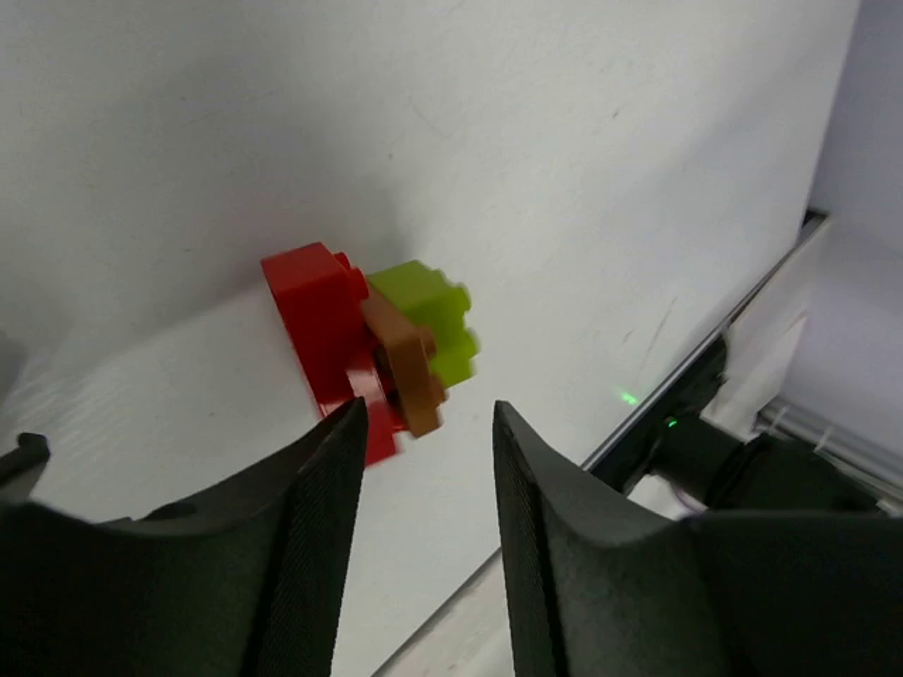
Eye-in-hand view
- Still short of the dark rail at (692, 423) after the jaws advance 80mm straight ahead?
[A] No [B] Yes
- B
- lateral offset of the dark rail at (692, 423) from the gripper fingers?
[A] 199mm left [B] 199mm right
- B
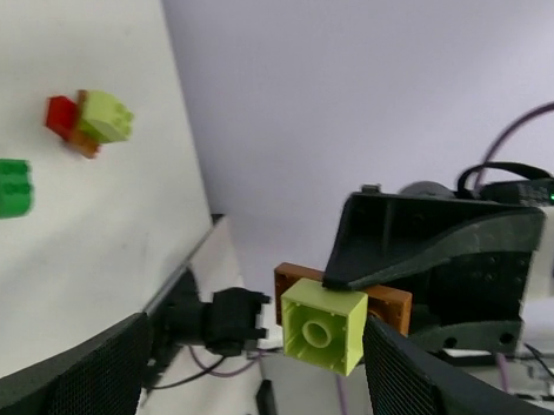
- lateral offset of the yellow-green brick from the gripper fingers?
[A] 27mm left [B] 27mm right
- B
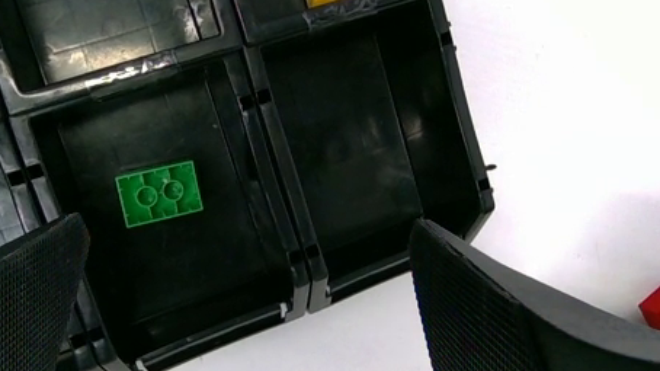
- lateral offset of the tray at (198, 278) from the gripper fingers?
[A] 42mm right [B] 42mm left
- B
